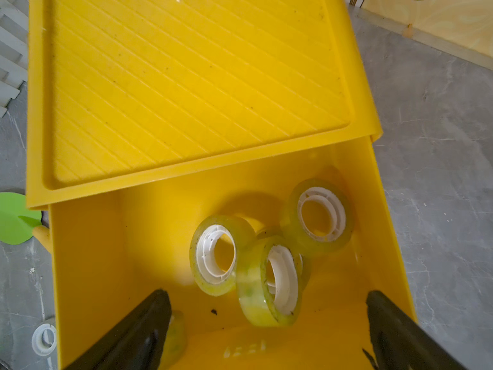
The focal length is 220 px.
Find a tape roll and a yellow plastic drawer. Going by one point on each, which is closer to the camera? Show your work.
Tape roll: pixel (215, 280), depth ≈ 13.9 cm
Yellow plastic drawer: pixel (182, 78), depth ≈ 11.5 cm
Comparison: 11.5 < 13.9
Closer: yellow plastic drawer
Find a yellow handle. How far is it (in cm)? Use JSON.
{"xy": [41, 231], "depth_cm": 32.6}
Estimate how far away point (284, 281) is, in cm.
14.2
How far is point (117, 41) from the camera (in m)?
0.12
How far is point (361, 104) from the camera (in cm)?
10.3
